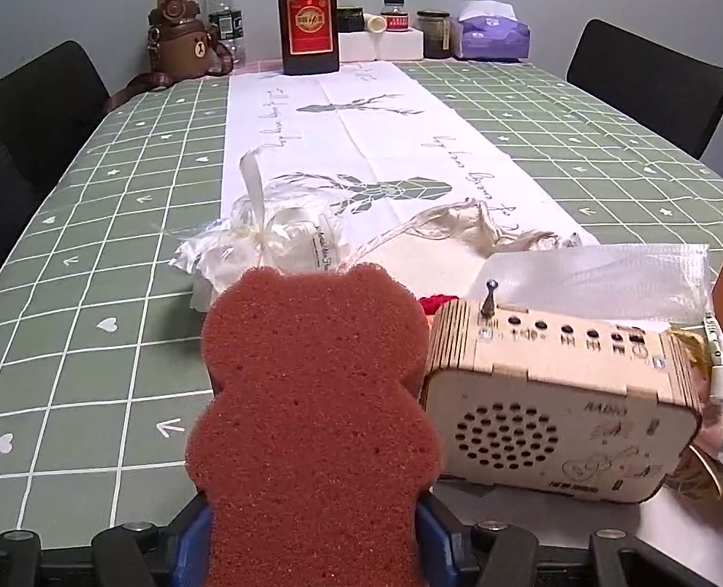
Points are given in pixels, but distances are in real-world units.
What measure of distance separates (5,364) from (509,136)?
1.871ft

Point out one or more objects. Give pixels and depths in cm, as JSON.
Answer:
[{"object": "tissue pack", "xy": [489, 29], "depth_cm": 97.9}, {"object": "wooden radio", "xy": [551, 405], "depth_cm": 19.3}, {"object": "red-brown bear-shaped sponge", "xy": [314, 442], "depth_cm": 13.7}]

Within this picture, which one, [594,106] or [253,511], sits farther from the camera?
[594,106]

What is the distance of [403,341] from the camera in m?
0.159

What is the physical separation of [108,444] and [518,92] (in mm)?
790

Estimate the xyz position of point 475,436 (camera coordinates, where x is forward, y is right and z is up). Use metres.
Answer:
(0.210, 0.046, -0.056)

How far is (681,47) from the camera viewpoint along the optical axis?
1128 mm

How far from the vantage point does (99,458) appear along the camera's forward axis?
0.782 feet

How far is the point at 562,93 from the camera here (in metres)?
0.824

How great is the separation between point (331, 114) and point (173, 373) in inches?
18.94

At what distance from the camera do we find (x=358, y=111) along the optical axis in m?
0.680

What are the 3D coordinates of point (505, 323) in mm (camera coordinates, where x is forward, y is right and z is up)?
(209, 57, -11)

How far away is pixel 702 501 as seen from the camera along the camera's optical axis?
21.8 cm

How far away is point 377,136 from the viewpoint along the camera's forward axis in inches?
23.66

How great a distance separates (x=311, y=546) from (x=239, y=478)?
0.084ft

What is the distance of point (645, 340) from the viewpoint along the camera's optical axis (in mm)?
203

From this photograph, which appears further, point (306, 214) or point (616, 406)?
point (306, 214)

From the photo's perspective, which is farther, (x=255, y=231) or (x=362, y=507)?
(x=255, y=231)
